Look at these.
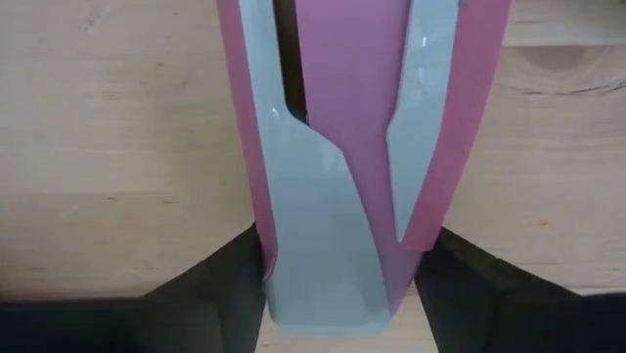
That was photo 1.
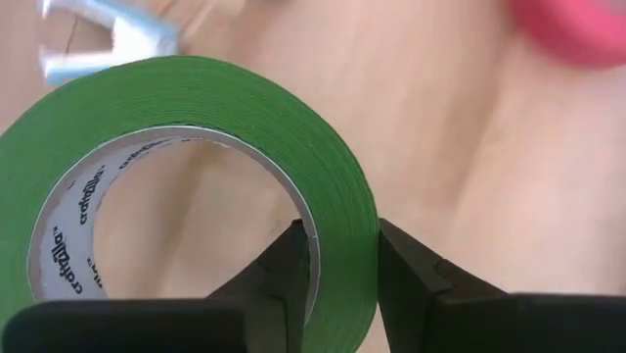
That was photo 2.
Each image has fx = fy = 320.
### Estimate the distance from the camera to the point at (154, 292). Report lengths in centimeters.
approximately 16.4 centimeters

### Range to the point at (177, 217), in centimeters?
approximately 16.3 centimeters

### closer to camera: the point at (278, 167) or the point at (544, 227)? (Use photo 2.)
the point at (278, 167)

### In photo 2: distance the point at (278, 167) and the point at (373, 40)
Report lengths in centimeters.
approximately 10.9 centimeters

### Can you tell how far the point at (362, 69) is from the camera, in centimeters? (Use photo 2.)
approximately 16.5 centimeters

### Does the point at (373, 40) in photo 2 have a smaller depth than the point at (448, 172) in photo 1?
no

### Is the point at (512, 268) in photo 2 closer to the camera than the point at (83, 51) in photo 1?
no

